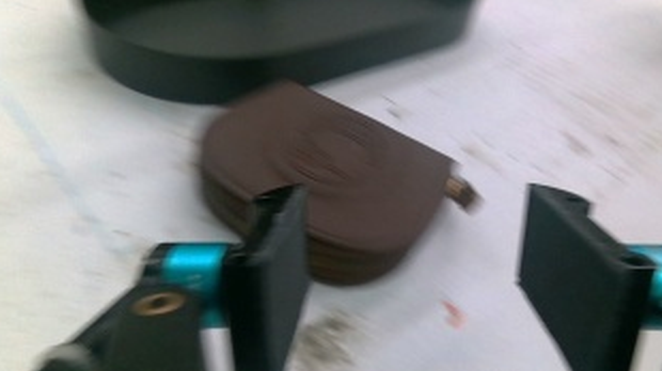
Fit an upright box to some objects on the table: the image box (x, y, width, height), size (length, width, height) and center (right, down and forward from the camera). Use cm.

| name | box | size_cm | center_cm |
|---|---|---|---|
| brown leather pouch | [201, 83, 273, 201] | [11.0, 7.6, 2.8] | [-0.2, 0.2, 20.8] |

